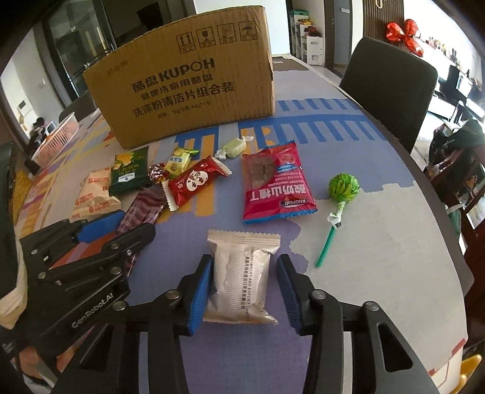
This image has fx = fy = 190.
With the camera as the reference point, is the pale beige biscuit packet located at (95, 201) closer or farther than the white packet located at (241, 255)? -> Farther.
Compared with the pale beige biscuit packet located at (95, 201), which side is the red packet located at (275, 182) on in the image, left or right? -> Right.
camera frame: the location of the red packet located at (275, 182) relative to the white packet located at (241, 255), as left/right, up/down, forward/back distances? -> 2.6 centimetres right / 4.8 centimetres up / 3.6 centimetres forward.
Hey, can you tell me if the red packet located at (275, 182) is wider than 2 centimetres? -> Yes.
